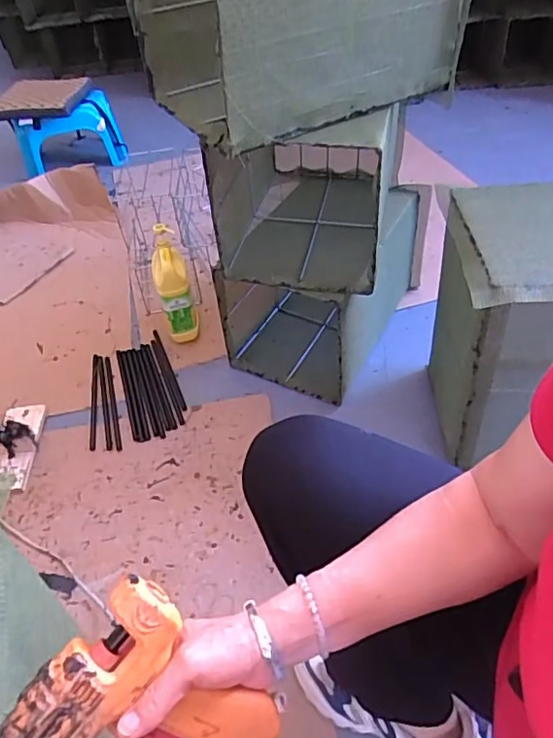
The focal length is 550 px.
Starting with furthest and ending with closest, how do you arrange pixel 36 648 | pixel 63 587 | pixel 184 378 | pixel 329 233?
pixel 184 378 → pixel 329 233 → pixel 63 587 → pixel 36 648

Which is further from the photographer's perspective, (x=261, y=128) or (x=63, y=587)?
(x=63, y=587)

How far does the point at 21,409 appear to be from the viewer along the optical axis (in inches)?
44.82

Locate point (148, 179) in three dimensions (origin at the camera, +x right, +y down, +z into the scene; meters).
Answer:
(-0.426, -0.630, 1.778)

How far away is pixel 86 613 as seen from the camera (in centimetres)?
87.3

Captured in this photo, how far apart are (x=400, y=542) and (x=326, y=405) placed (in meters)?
0.663

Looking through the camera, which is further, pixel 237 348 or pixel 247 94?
pixel 237 348

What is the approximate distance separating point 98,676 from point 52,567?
60.5 cm

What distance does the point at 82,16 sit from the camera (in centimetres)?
236.0

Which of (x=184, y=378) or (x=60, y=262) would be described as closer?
(x=184, y=378)

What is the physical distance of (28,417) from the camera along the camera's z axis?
1127 millimetres

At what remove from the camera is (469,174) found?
6.022 feet

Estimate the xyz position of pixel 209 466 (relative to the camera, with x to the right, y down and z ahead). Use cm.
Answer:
(-12.3, 17.5, 103.5)

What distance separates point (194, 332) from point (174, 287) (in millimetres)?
129

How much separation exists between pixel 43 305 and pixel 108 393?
0.373 meters

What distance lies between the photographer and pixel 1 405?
1158mm

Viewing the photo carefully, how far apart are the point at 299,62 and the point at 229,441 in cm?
66.6

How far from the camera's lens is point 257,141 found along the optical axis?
72.9 centimetres

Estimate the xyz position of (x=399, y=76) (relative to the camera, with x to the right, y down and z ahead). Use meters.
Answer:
(0.186, -0.443, 0.795)

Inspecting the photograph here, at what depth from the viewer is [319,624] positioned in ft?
1.404

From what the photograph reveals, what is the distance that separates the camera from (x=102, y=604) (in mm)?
877

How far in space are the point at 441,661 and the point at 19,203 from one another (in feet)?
5.309

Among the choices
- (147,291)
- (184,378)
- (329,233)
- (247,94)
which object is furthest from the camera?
(147,291)
